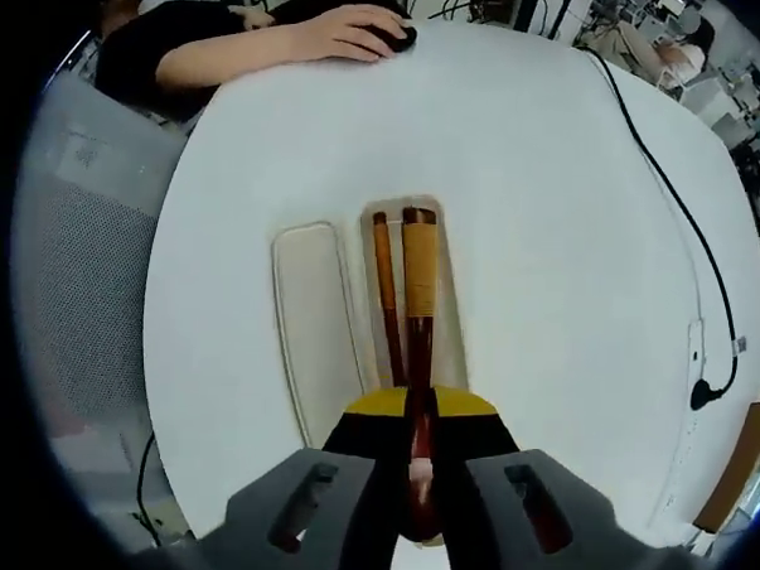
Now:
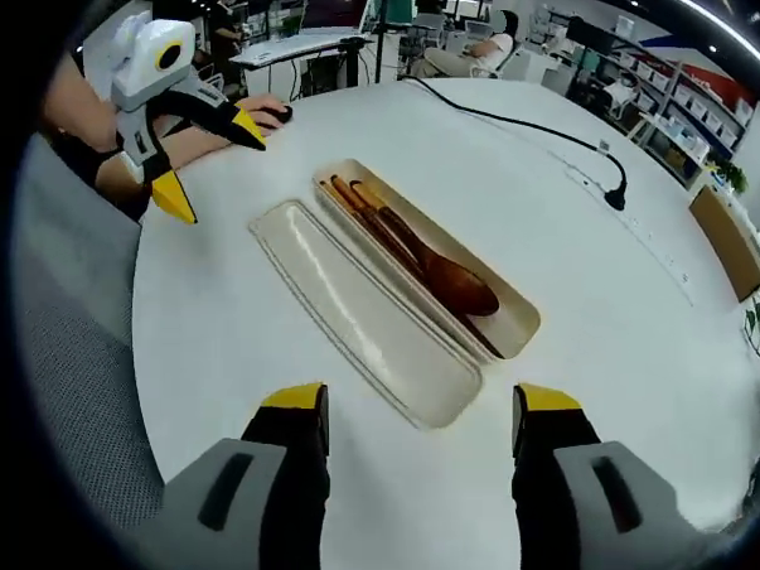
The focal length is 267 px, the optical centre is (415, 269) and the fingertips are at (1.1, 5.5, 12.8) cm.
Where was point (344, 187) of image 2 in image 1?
[384, 248]
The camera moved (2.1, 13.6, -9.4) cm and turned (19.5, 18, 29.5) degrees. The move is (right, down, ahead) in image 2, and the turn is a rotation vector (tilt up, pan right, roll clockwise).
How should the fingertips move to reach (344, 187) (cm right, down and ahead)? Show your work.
In image 1: (384, 248)
Lens distortion: small
With the camera's turn undone = (384, 248) rotated by (-19.5, -18, -29.5) degrees = (310, 384)
Parallax in y = 384 - 187 = 197 px
Pixels from centre = 384 - 269 = 115 px
Depth = (focal length × move down - pixels from centre × move ahead) / parallax = (267 × 13.6 - 115 × (-9.4)) / 197 = (3631.2 - (-1081)) / 197 = 4712.2 / 197 = 23.9 cm
Right of the camera ≈ -6.8 cm
Down from the camera ≈ -7.8 cm
Offset = (right, down, depth) - fingertips = (-6.8, -7.8, 23.9) - (1.1, 5.5, 12.8) = (-7.9, -13.3, 11.1) cm
Would the fingertips close on that exact spot? no
